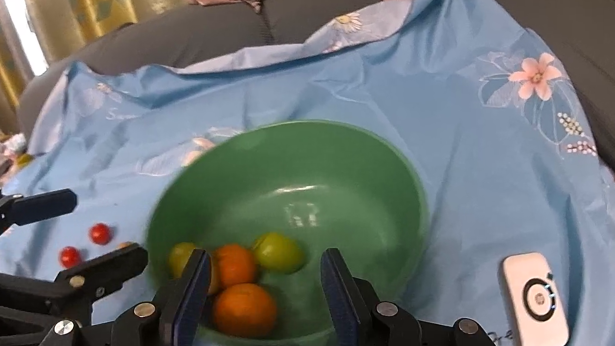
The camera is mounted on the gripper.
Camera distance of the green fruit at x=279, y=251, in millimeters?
roughly 220 mm
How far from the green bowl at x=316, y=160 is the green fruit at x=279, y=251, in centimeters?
roughly 9.9 cm
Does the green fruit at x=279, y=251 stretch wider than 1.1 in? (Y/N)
Y
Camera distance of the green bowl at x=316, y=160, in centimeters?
roughly 27.2 cm
